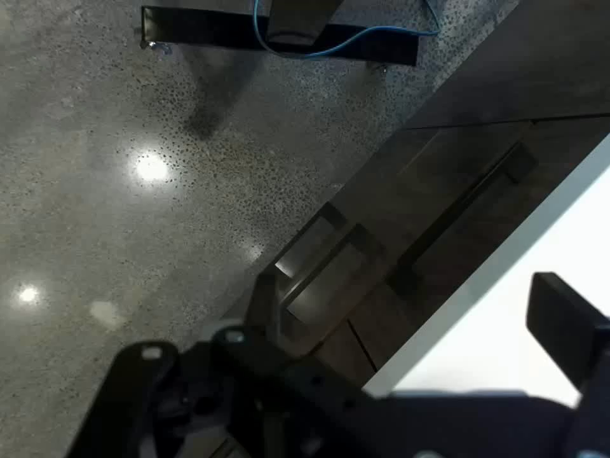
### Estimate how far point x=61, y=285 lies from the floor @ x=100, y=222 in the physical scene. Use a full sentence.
Measured in 3D, the distance from the floor @ x=100, y=222 to point x=61, y=285 is 0.20 m.

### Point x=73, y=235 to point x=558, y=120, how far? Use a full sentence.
A straight line from point x=73, y=235 to point x=558, y=120 would be 1.13 m long.

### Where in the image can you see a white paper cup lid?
I can't answer that: there isn't a white paper cup lid in the photo.

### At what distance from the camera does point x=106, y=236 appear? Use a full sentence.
Measured from the camera, point x=106, y=236 is 1.23 m away.

